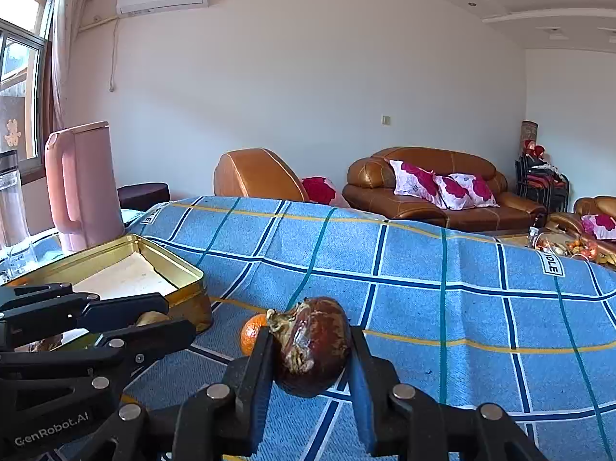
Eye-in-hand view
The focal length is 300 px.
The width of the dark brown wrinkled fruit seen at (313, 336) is 3 centimetres.
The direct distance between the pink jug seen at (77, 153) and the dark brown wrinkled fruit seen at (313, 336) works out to 49 centimetres.
